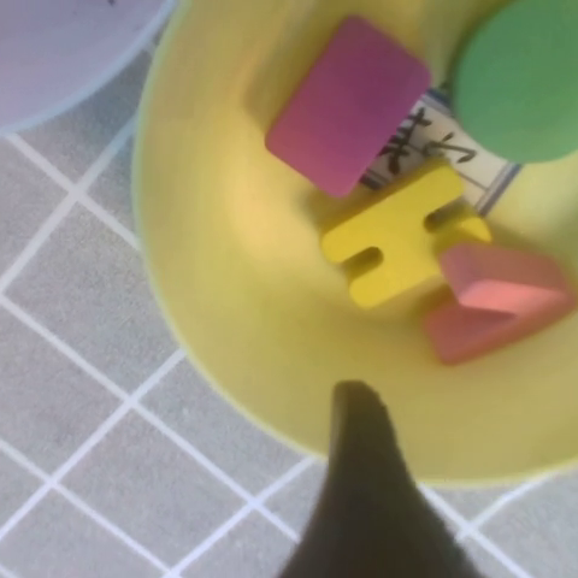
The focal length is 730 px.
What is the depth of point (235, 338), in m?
0.161
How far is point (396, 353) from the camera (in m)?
0.181
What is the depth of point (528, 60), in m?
0.150
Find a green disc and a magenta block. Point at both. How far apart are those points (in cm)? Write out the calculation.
Green disc: pixel (534, 78), depth ≈ 15.2 cm
Magenta block: pixel (347, 101), depth ≈ 15.7 cm
Difference in the image plane ≈ 3.8 cm
Depth difference = 15.7 - 15.2 = 0.5 cm
Total distance = sqrt(difference in the image plane^2 + depth difference^2) = sqrt(3.8^2 + 0.5^2) = 3.8 cm
